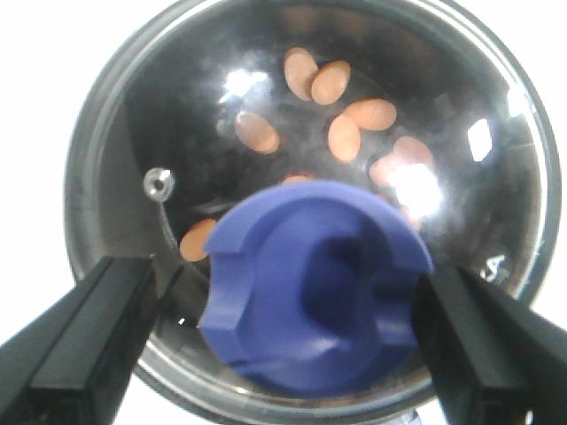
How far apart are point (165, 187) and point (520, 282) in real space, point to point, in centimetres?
16.5
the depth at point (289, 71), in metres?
0.225
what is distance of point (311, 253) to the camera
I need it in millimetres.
112
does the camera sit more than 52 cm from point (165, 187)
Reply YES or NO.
NO.
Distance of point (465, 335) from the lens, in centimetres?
8.1
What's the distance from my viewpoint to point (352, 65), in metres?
0.225
